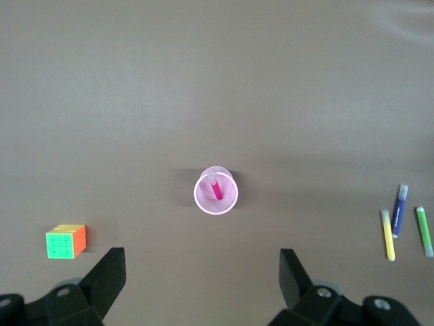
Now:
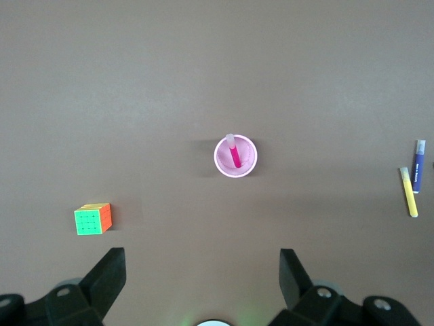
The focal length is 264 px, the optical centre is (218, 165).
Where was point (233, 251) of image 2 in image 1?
[208, 282]
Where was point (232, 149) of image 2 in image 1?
[213, 186]
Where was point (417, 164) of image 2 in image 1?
[398, 209]
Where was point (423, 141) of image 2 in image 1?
[406, 187]
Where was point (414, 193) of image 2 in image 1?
[393, 237]
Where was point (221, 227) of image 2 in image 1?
[198, 257]
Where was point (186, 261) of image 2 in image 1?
[159, 288]
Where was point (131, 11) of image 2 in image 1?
[120, 31]
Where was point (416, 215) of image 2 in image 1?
[393, 259]
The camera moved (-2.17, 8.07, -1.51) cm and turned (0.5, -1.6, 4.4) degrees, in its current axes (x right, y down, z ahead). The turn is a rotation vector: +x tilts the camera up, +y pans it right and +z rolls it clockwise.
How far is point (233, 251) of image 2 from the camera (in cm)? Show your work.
Same point in image 1: (208, 282)
Lens distortion: small
With the camera's turn undone = (208, 282) rotated by (-0.5, 1.6, -4.4) degrees = (224, 285)
Disparity in y = 285 − 251 = 34 px
Pixels from centre = 285 − 165 = 120 px
Depth = (focal length × move down − pixels from centre × move ahead) / disparity = (264 × 8.07 − 120 × (-1.51)) / 34 = (2130.48 − (-181.2)) / 34 = 2311.68 / 34 = 68.0 cm
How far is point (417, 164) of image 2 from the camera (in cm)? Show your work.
Same point in image 1: (398, 209)
Lens distortion: small
With the camera's turn undone = (398, 209) rotated by (-0.5, 1.6, -4.4) degrees = (412, 198)
Disparity in y = 198 − 164 = 34 px
Pixels from centre = 198 − 165 = 33 px
Depth = (focal length × move down − pixels from centre × move ahead) / disparity = (264 × 8.07 − 33 × (-1.51)) / 34 = (2130.48 − (-49.83)) / 34 = 2180.31 / 34 = 64.1 cm
